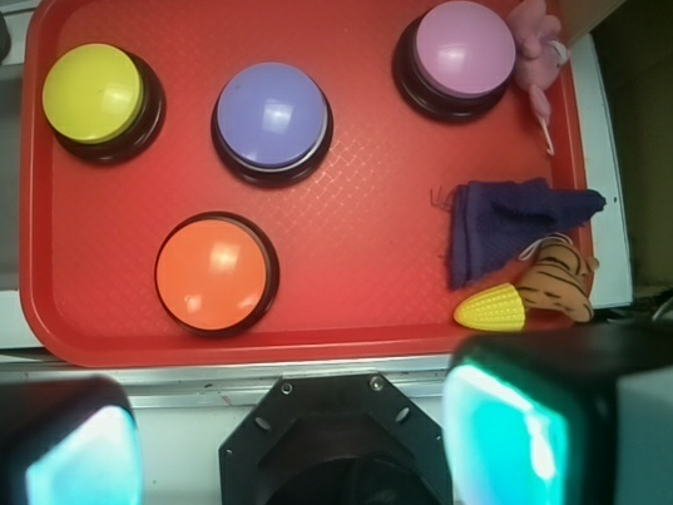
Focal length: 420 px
The blue-purple button seen at column 272, row 117 lies at a distance from the spot at column 619, row 124 of about 27 cm.
The yellow button seen at column 97, row 95 sits 25 cm from the camera.
The depth of the orange button seen at column 212, row 272 is 25 cm.
From where the picture was taken, the blue-purple button seen at column 272, row 117 is about 26 cm away.
